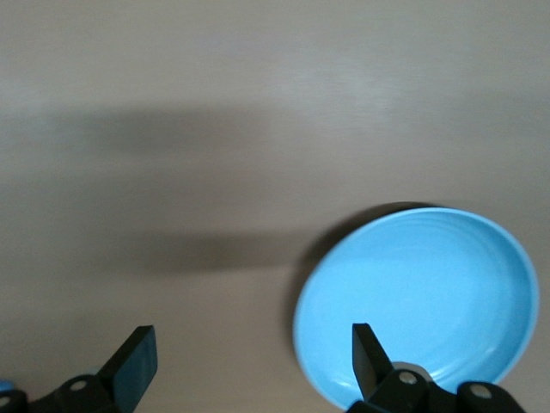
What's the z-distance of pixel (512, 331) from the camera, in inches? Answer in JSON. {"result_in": 11.0}
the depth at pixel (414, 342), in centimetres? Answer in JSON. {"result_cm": 29.4}
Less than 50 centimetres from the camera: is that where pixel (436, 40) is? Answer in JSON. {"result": true}
